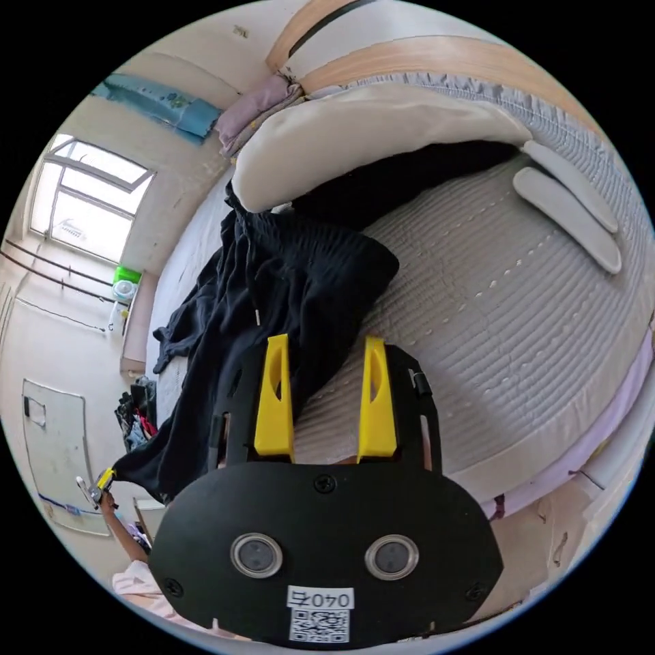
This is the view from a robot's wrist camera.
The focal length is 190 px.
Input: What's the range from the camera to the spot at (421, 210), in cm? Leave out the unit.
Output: 18.2
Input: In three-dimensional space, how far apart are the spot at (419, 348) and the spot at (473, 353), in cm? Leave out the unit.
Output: 4.9
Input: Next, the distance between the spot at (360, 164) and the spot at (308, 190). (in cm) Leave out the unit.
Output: 5.8
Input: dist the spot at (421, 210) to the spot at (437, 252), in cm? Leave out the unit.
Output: 6.6
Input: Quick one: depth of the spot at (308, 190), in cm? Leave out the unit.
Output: 15.4
